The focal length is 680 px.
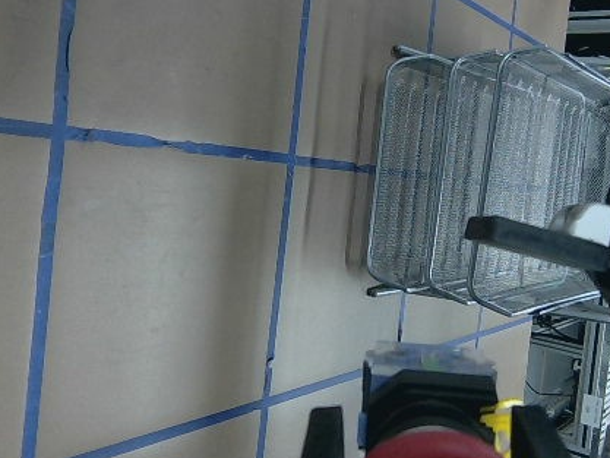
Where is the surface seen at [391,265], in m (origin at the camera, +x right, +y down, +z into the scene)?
(0.100, 0.042, 0.784)

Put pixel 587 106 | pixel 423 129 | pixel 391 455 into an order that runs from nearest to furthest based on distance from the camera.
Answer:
pixel 391 455 < pixel 423 129 < pixel 587 106

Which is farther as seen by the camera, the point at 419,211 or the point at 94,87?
the point at 419,211

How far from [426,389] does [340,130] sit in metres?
0.569

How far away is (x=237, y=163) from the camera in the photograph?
1.986 ft

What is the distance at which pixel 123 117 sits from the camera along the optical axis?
51.1 centimetres

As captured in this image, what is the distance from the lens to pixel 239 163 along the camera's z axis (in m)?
0.607

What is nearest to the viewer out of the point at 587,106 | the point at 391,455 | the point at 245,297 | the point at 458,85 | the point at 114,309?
the point at 391,455

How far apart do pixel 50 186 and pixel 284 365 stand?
1.020 ft

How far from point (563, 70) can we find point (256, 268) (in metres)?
0.415

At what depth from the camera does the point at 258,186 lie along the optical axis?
629mm

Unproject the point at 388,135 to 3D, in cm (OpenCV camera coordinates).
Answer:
(9.4, -10.6, 76.0)

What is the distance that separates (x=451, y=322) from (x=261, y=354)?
1.283 ft

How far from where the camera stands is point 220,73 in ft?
1.883

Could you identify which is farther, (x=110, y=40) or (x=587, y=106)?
(x=587, y=106)

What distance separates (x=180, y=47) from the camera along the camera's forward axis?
540mm

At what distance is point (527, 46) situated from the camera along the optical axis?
1043 millimetres

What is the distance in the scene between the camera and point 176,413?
59.3 centimetres

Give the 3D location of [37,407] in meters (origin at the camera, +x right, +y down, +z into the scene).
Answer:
(-0.184, 0.123, 0.495)

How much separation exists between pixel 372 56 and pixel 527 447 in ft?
2.105

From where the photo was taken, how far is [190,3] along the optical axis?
54.1 centimetres

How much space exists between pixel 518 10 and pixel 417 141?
1.213ft

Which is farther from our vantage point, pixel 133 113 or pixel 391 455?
pixel 133 113
